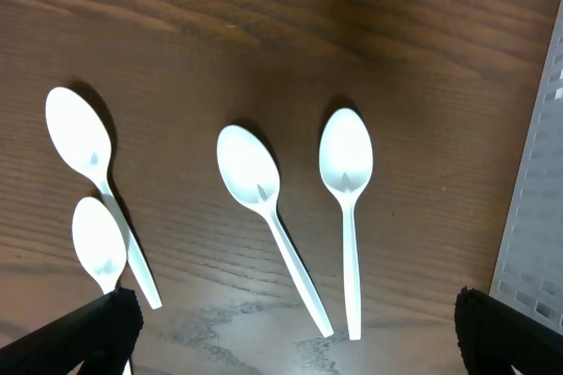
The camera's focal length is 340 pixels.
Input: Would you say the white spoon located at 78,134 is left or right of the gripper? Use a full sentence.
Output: With respect to the fingers, the white spoon located at 78,134 is located on the left.
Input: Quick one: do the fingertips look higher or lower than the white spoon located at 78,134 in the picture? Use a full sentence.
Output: The fingertips are lower in the picture.
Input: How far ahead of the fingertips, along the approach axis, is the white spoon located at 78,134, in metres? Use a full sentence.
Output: The along-axis distance from the fingertips to the white spoon located at 78,134 works out to 0.15 m.
